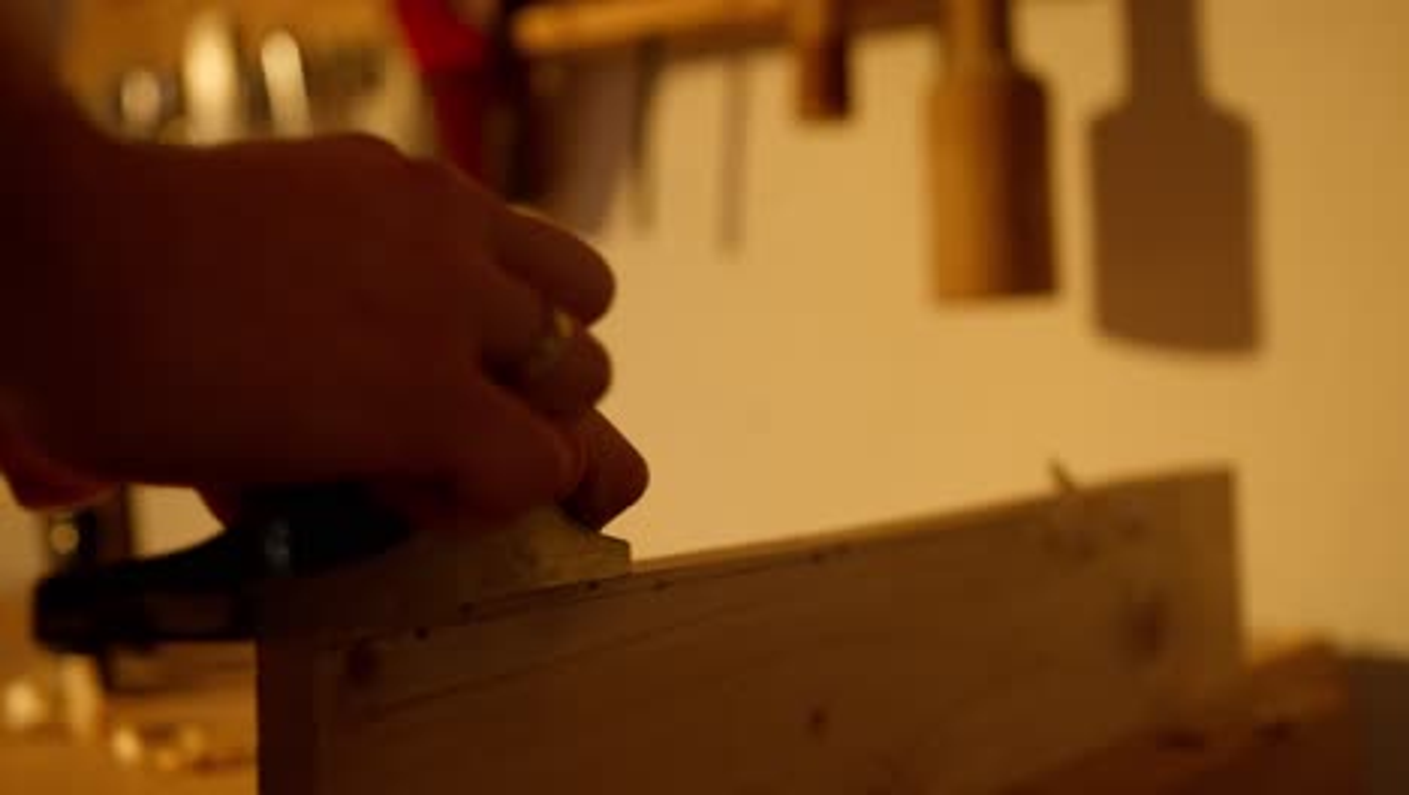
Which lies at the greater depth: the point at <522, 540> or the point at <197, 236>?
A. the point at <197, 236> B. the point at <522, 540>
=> B. the point at <522, 540>
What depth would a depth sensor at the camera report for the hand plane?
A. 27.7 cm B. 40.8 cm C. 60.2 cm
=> C. 60.2 cm
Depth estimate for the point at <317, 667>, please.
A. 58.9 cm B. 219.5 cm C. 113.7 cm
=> A. 58.9 cm
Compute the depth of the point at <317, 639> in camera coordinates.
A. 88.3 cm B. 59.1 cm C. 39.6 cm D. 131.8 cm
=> B. 59.1 cm
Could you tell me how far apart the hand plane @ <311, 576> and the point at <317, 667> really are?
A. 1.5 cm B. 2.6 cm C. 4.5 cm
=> B. 2.6 cm
